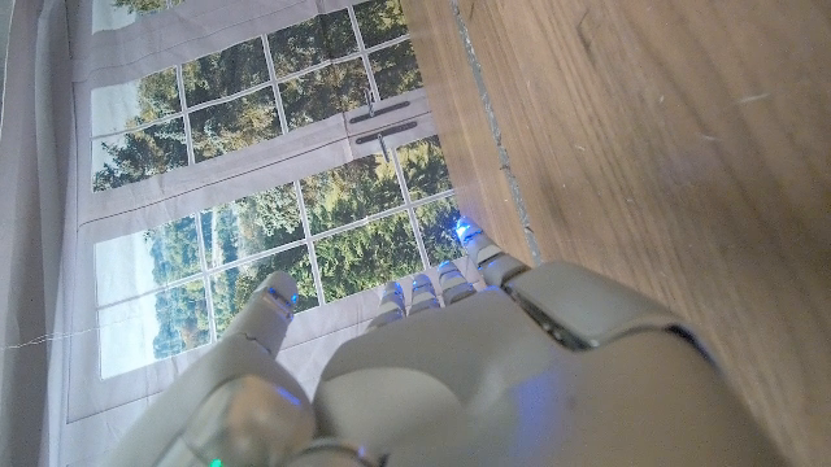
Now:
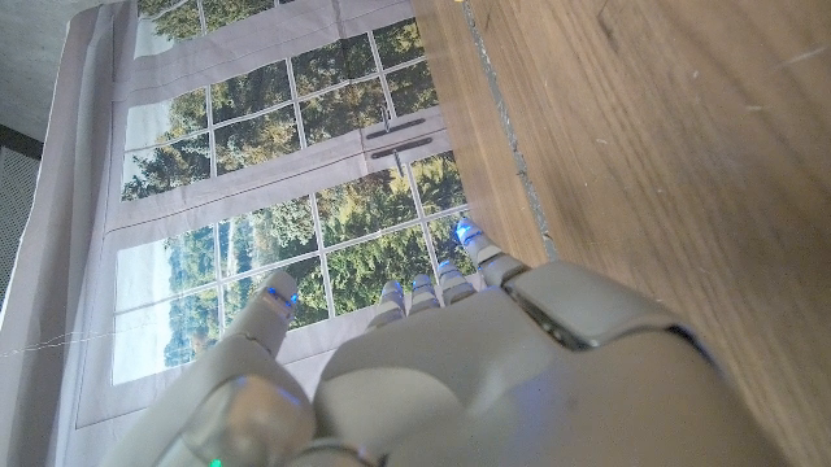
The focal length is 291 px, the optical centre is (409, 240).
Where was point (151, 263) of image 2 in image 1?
[131, 256]
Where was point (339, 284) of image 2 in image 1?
[328, 272]
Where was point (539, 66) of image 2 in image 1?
[522, 66]
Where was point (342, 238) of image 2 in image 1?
[329, 225]
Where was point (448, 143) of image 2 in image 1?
[433, 127]
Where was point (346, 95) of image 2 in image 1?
[327, 76]
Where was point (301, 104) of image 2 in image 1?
[281, 86]
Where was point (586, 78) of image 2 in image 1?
[565, 85]
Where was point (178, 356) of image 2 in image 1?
[168, 347]
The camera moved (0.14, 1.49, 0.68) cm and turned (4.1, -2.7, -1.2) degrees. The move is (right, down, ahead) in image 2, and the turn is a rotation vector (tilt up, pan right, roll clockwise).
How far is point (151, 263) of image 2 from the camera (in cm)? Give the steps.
Match in image 1: (131, 256)
Lens distortion: small
Without the rotation = (131, 256) rotated by (-4.1, 2.7, 1.2) degrees = (154, 270)
Shift in y = 270 - 263 = 7 px, too small to triangulate
Depth: about 55.4 cm
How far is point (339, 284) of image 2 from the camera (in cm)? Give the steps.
Match in image 1: (328, 272)
Lens distortion: small
Without the rotation = (328, 272) rotated by (-4.1, 2.7, 1.2) degrees = (341, 291)
Shift in y = 291 - 284 = 7 px, too small to triangulate
Depth: about 51.7 cm
